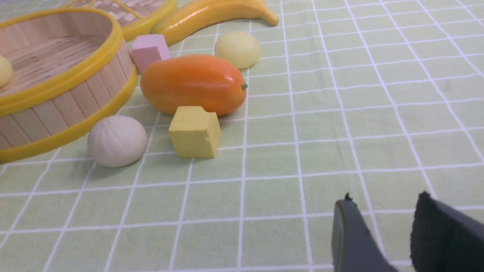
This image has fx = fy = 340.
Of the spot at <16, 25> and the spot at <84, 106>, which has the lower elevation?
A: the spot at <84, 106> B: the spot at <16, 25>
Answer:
A
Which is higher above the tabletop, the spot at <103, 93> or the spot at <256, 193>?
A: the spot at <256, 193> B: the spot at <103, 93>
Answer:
B
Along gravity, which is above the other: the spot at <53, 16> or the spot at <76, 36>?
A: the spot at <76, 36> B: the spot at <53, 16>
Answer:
B
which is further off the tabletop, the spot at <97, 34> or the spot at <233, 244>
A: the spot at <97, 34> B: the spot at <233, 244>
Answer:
A
